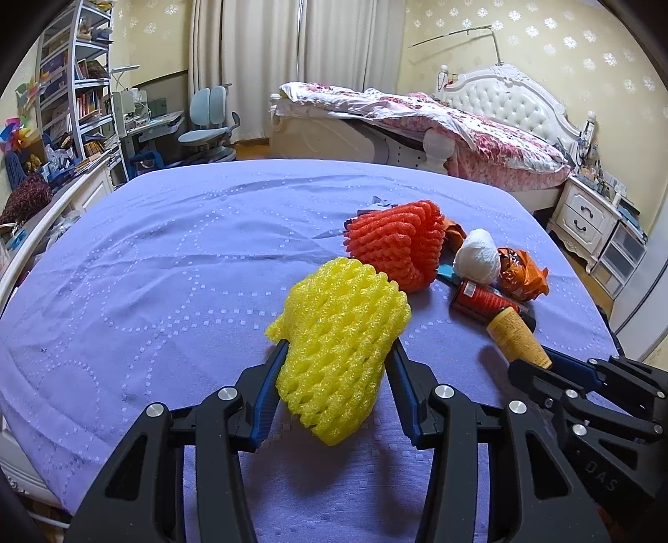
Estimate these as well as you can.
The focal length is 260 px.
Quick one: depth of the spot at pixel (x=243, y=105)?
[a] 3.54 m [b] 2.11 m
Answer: [b]
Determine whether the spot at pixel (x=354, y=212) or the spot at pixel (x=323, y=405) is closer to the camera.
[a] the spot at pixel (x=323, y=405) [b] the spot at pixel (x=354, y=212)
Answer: [a]
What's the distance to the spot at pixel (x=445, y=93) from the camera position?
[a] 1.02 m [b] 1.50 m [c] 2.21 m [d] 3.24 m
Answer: [c]
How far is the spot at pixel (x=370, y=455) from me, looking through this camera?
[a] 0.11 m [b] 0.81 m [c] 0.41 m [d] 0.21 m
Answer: [a]
